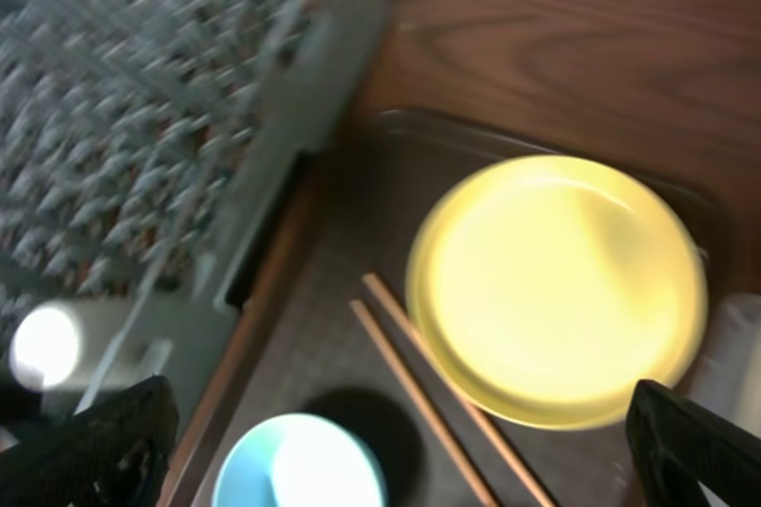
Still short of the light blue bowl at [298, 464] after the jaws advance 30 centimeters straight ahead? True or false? false
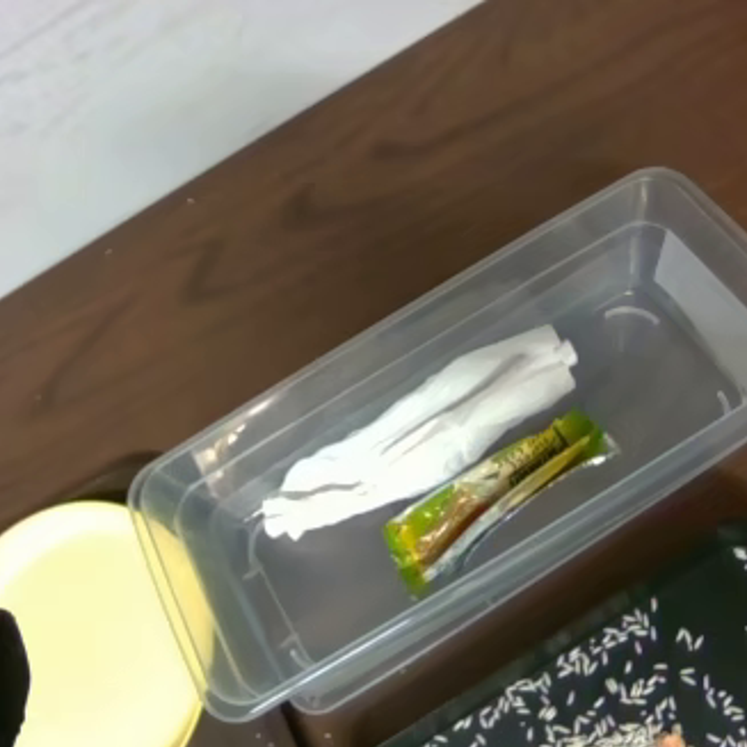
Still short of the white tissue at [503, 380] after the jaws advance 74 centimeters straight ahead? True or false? false
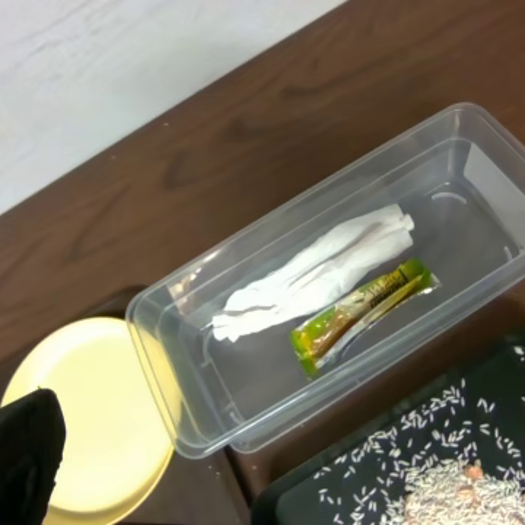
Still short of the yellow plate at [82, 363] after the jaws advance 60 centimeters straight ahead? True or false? false
